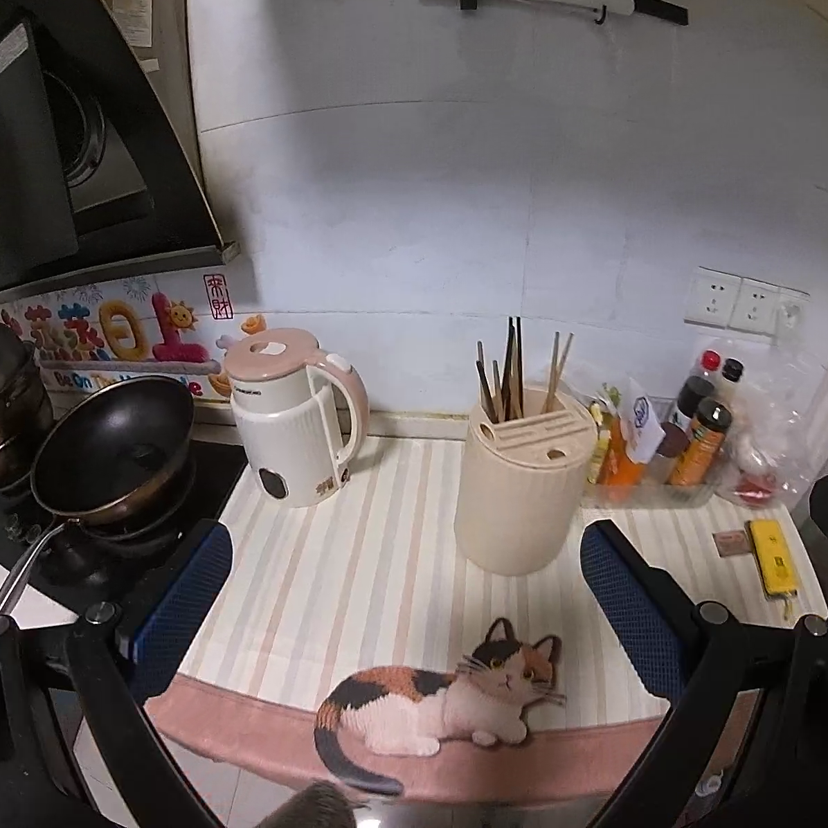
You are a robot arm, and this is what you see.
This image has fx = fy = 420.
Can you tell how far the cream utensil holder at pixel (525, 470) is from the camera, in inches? 14.7 inches.
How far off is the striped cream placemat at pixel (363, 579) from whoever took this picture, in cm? 48.9 centimeters from the camera.
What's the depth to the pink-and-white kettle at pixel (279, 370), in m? Looks like 0.463 meters.
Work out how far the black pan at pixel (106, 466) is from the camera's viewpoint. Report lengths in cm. I'd say 54.7 centimeters.
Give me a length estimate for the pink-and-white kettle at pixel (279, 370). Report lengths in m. I make the pink-and-white kettle at pixel (279, 370) about 0.242 meters.
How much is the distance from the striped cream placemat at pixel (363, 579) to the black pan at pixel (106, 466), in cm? Around 44.6 centimeters.
